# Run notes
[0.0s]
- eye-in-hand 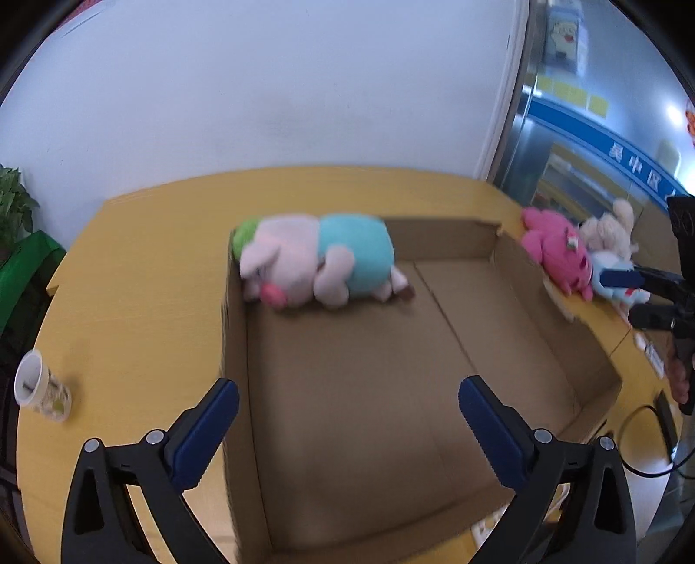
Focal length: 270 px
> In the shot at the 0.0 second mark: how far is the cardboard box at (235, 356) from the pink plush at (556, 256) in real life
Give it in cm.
60.2
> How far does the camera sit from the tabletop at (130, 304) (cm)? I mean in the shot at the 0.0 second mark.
29.5
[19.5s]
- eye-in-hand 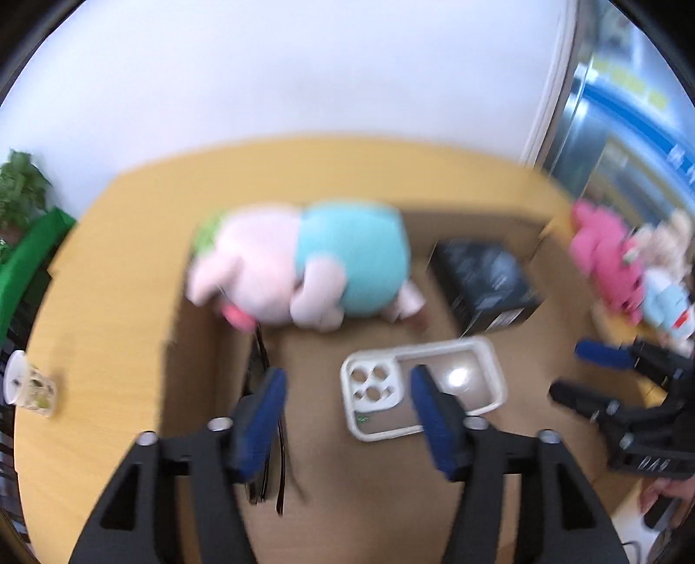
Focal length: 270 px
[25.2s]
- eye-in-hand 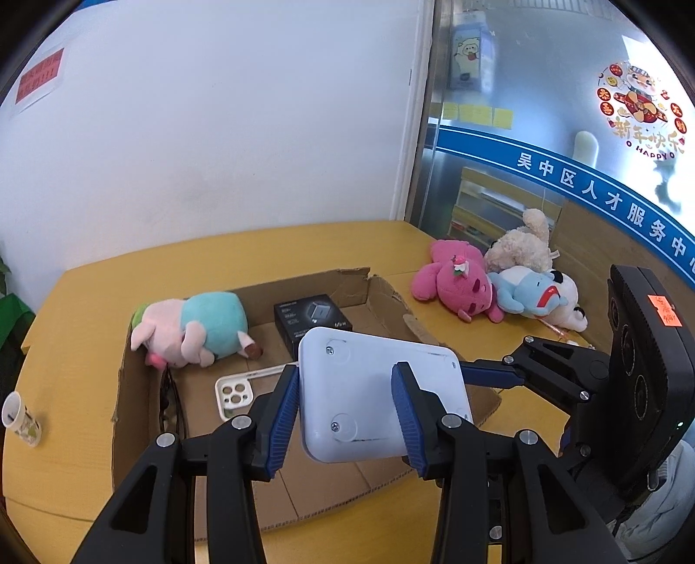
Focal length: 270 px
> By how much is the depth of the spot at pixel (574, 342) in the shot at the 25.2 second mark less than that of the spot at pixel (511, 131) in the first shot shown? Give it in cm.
23.6
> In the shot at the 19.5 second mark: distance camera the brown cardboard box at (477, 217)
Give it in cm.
30.0
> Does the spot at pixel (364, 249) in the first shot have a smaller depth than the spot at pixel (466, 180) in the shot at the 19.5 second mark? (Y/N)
Y
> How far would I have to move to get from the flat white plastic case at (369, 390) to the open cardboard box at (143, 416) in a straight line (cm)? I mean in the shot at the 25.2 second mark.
34.1
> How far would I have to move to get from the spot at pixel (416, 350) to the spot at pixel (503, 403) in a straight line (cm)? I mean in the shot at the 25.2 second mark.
35.7
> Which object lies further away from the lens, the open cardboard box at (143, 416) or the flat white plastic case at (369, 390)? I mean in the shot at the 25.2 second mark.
open cardboard box
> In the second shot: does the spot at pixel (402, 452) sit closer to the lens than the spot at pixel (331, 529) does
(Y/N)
N
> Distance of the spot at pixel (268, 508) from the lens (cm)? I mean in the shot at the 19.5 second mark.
15.6
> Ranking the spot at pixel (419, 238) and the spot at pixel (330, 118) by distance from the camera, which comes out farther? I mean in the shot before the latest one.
spot at pixel (330, 118)
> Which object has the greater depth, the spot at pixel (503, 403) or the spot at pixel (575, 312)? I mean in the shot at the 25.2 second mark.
spot at pixel (575, 312)
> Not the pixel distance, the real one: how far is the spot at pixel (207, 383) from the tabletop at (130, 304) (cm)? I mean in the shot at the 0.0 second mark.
19.3
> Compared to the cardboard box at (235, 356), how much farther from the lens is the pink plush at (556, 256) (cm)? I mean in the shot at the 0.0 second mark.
21.6
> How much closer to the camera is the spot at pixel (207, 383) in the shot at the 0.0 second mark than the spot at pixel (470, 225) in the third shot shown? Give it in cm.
65.5
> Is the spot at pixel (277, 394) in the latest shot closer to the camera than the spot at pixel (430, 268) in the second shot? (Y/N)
Y
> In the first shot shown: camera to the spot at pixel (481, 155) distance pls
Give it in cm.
84.3
